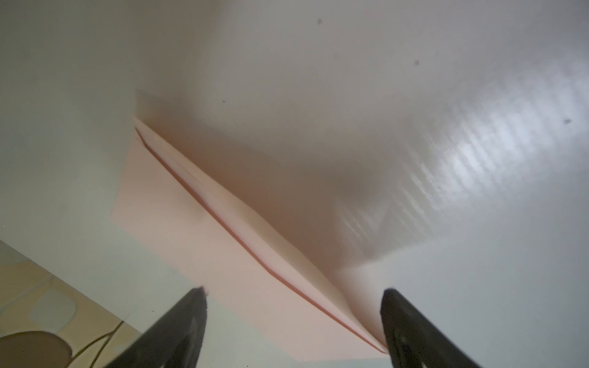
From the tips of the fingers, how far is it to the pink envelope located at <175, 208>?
Approximately 9.3cm.

